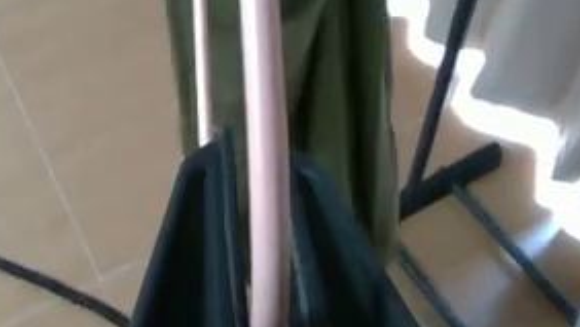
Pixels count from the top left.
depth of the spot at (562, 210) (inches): 44
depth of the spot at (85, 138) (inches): 49
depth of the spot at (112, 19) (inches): 55
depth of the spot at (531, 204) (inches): 44
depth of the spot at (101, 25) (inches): 55
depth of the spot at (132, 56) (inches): 53
